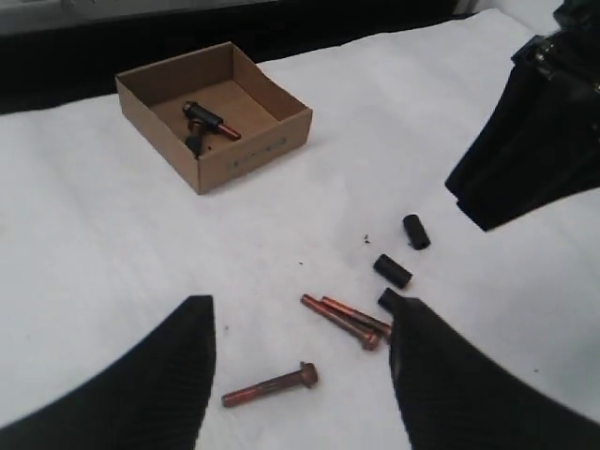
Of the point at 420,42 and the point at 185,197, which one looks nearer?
the point at 185,197

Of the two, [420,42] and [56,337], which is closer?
[56,337]

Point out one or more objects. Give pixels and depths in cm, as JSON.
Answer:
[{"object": "cardboard box", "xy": [248, 159], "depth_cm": 48.0}]

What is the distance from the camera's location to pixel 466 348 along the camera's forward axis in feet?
0.30

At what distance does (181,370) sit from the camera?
90 millimetres

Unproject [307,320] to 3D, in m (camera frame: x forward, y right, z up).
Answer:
(0.393, 0.005, -0.098)

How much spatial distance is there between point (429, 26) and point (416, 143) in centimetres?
31.5

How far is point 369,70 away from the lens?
657 mm

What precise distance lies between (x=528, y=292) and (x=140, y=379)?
44.8 cm

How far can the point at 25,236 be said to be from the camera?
1.320 feet

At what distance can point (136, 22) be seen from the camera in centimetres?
55.3

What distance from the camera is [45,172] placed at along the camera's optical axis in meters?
0.45

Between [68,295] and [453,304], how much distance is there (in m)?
0.33

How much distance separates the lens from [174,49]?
0.59 m

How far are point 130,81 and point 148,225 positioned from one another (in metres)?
0.17

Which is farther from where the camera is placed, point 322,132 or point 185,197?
point 322,132

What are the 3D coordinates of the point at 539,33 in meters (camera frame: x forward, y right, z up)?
(0.819, 0.418, 0.301)

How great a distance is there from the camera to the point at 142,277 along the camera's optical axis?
39.5 centimetres
